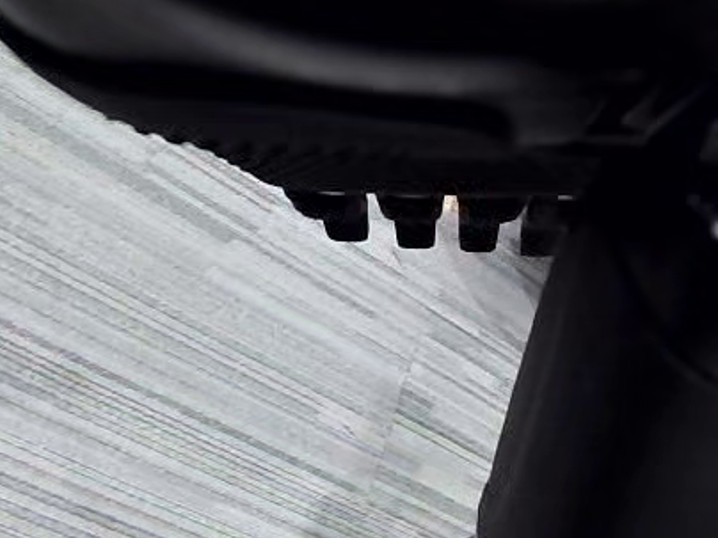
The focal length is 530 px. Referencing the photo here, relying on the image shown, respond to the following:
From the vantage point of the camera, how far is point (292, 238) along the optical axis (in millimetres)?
1041

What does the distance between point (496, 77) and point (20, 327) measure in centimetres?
84.2

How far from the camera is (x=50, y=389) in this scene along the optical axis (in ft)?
2.385

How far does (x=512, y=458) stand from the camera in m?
0.064

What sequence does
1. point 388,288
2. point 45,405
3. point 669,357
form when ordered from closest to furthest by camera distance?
1. point 669,357
2. point 45,405
3. point 388,288

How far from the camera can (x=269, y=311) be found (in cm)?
92.3

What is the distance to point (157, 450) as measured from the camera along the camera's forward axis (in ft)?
2.388

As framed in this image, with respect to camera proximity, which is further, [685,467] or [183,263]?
[183,263]

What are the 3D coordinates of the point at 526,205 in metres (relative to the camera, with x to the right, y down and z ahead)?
(0.039, -0.015, 0.121)

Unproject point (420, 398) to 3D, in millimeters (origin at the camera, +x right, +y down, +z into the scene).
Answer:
(109, 232, 928)

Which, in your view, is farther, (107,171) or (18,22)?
(107,171)

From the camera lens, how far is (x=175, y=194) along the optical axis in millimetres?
989

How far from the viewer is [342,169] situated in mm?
74

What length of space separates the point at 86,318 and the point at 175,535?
0.318 meters

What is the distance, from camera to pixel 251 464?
2.494ft

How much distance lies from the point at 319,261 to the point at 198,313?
0.248 meters

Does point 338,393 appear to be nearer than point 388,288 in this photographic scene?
Yes

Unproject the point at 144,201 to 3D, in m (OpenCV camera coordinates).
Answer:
(-0.344, -0.108, 0.956)

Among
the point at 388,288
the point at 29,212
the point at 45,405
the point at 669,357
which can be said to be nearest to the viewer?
the point at 669,357

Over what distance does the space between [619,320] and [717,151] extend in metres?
0.018

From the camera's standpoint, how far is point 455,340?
1043mm

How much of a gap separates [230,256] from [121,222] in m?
0.164

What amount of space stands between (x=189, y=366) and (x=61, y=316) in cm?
17.1
